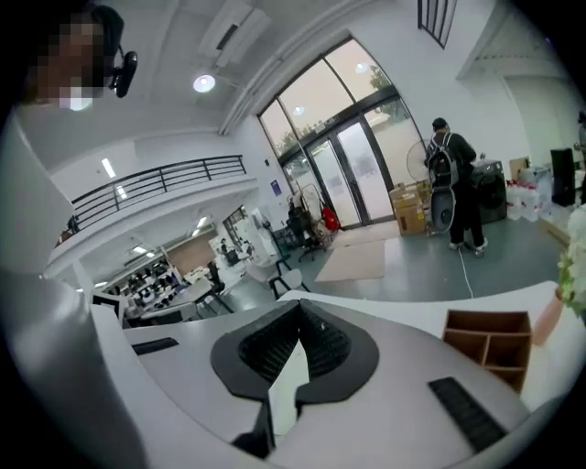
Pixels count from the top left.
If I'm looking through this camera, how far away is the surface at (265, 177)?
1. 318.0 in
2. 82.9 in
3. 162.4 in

3.

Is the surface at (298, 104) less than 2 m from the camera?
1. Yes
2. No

2.

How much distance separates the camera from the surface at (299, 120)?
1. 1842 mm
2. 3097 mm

2.

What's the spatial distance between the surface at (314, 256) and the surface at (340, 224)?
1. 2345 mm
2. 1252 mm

2.

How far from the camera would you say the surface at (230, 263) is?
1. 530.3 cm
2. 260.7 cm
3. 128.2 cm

1.

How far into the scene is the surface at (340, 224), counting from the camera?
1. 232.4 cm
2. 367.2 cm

2.

